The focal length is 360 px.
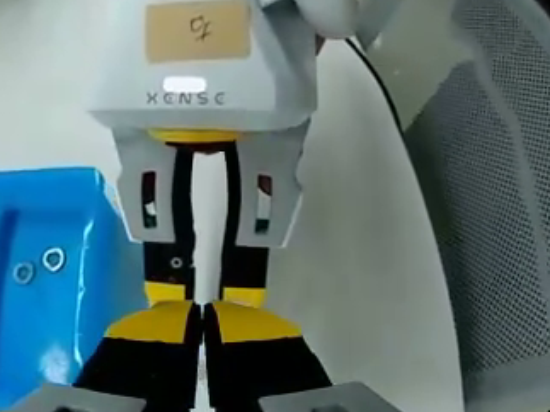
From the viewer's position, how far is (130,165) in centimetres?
15.2

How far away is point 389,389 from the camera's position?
0.22 m

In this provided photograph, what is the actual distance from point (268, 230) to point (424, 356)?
16.3 centimetres

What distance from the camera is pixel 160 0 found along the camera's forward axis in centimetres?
7.4

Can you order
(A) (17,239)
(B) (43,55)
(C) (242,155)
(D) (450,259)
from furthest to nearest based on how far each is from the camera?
(B) (43,55) > (D) (450,259) > (A) (17,239) > (C) (242,155)

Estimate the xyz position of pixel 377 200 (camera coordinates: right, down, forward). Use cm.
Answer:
(8.1, -0.3, 27.9)

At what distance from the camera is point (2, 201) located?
0.744ft

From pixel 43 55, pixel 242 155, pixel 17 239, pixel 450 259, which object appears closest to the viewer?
pixel 242 155

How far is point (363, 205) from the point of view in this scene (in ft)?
0.91

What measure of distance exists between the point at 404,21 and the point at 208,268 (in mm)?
326

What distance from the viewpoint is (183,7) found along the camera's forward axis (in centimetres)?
7.5

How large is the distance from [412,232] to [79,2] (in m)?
0.49

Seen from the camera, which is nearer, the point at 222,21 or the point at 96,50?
the point at 222,21

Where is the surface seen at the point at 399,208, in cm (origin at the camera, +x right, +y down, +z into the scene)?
(10.0, 0.5, 27.7)

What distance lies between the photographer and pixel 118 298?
0.755 feet

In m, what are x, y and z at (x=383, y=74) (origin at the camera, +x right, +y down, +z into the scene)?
(0.136, -0.150, 0.398)

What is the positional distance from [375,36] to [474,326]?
12.62 inches

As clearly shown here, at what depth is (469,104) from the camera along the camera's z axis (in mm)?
303

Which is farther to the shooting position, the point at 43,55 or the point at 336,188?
the point at 43,55

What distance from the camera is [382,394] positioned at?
0.22 metres

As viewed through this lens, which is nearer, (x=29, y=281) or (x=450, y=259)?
(x=29, y=281)

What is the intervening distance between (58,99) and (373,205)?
0.31m

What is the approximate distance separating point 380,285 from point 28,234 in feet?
0.89
